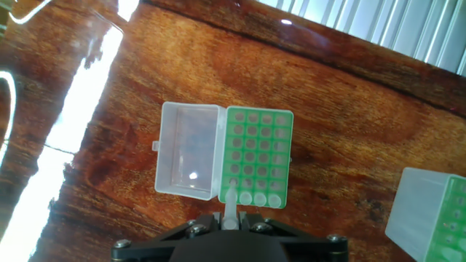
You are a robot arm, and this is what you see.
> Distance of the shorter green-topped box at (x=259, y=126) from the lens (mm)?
Approximately 419 mm.
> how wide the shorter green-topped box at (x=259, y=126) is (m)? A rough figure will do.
Roughly 0.08 m.
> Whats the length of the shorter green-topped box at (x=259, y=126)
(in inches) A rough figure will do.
I'd guess 5 in.
